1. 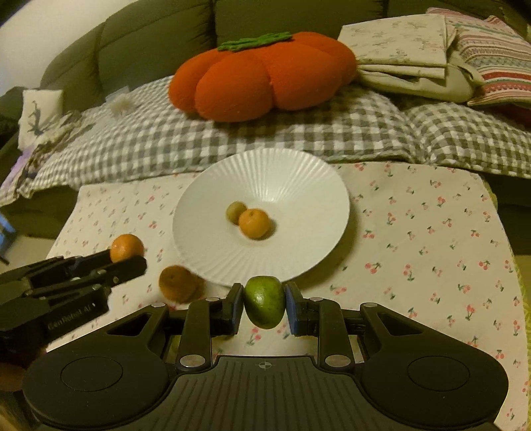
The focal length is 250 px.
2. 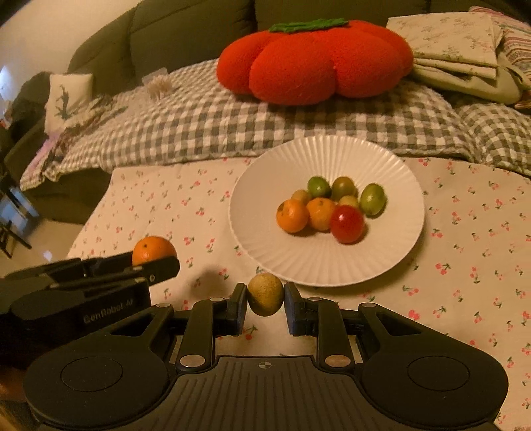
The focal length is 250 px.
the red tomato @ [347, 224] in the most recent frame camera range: 229 mm
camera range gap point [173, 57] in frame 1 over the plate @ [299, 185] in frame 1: 380 mm
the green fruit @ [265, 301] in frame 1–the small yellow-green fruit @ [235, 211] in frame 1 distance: 194 mm
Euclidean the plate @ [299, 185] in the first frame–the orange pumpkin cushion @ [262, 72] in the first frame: 182 mm
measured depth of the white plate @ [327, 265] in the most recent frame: 226 mm
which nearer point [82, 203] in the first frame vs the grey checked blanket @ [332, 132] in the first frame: The grey checked blanket @ [332, 132] in the first frame
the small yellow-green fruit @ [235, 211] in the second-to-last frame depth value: 307 mm
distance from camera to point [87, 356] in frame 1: 48 mm
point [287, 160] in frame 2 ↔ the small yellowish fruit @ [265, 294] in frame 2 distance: 230 mm
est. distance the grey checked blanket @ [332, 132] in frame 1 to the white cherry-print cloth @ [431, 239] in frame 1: 217 mm
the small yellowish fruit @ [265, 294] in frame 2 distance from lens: 127 mm
